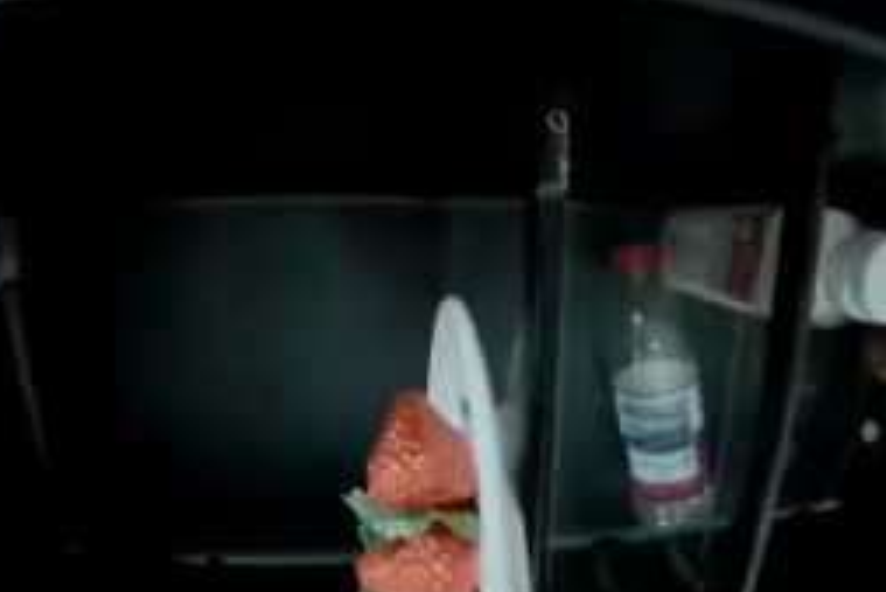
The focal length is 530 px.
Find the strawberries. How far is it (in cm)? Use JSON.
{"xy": [418, 464], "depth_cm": 14.6}
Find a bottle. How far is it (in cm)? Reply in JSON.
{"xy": [656, 418], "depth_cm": 37.6}
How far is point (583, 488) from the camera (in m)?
0.406
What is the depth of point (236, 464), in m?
0.356
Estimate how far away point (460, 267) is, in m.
0.343
